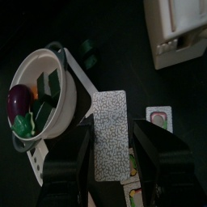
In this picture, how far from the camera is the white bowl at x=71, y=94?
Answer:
0.226 m
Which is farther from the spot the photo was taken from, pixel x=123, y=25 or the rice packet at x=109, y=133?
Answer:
pixel x=123, y=25
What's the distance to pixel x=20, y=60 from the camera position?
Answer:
0.419 m
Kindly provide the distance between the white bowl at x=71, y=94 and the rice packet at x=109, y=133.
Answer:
0.123 m
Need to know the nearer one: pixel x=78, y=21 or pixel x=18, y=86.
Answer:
pixel x=18, y=86
